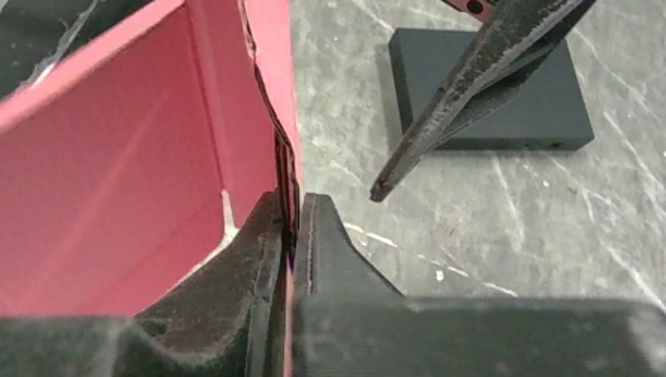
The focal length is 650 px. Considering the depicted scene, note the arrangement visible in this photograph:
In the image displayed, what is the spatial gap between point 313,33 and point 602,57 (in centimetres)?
27.8

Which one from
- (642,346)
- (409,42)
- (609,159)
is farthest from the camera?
(609,159)

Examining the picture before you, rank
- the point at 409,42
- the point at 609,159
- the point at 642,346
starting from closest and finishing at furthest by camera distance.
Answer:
1. the point at 642,346
2. the point at 409,42
3. the point at 609,159

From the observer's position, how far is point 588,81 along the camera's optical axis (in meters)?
0.59

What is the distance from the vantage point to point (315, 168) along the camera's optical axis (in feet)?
1.61

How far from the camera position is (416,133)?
0.591 feet

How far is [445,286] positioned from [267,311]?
1.351 ft

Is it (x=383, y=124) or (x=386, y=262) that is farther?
(x=383, y=124)

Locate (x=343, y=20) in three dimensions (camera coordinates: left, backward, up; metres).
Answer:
(-0.009, -0.545, 0.144)

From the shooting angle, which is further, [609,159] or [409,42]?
[609,159]

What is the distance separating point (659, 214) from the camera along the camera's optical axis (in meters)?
0.55

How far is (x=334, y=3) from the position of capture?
1.799 ft

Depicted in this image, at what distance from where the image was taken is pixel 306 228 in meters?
0.12

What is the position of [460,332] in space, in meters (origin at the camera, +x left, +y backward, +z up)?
(-0.007, -0.034, -0.007)

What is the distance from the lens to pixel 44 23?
1.545 ft

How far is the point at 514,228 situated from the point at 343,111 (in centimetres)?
16.2

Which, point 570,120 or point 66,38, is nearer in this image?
point 66,38

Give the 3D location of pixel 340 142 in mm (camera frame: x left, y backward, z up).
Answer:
(-5, -503, 36)

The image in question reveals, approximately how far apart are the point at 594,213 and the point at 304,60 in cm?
26.9

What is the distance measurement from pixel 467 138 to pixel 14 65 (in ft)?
1.12

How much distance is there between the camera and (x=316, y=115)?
1.660ft

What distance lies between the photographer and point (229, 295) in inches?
3.51

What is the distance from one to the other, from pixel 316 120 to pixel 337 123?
17 millimetres
